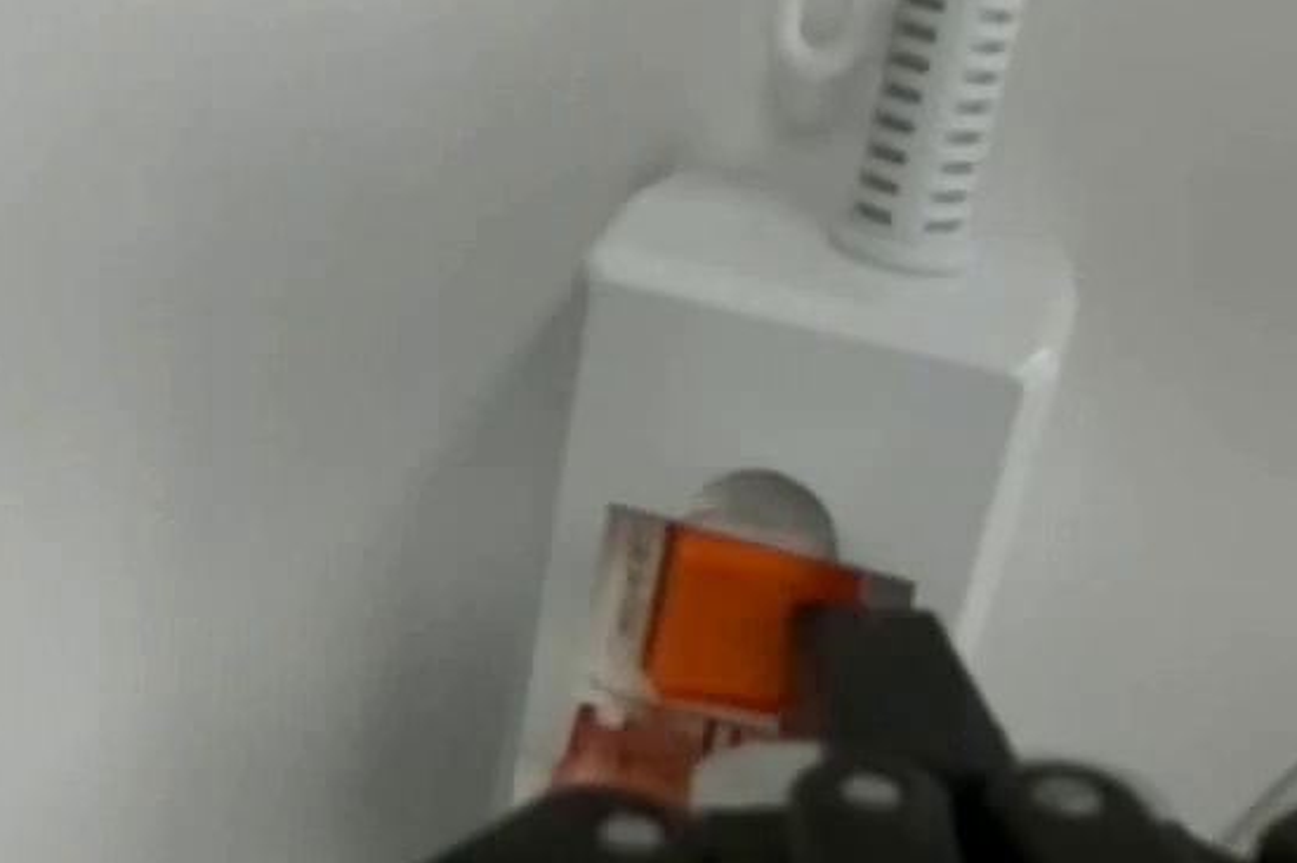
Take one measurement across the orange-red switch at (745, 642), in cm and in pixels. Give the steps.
Actual span ~ 1.8 cm
Endpoints: (731, 707), (768, 548)
Span in pixels = sqrt((768 - 731)**2 + (707 - 548)**2) = 163 px
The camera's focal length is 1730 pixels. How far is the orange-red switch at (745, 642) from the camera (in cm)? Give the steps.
Distance = focal length * actual span / span in pixels = 1730 * 1.8 / 163 = 19.1 cm
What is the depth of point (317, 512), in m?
0.24
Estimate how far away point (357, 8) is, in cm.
21.4
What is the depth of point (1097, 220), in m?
0.20
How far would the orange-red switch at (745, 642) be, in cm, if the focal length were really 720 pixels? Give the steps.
Distance = focal length * actual span / span in pixels = 720 * 1.8 / 163 = 8.0 cm
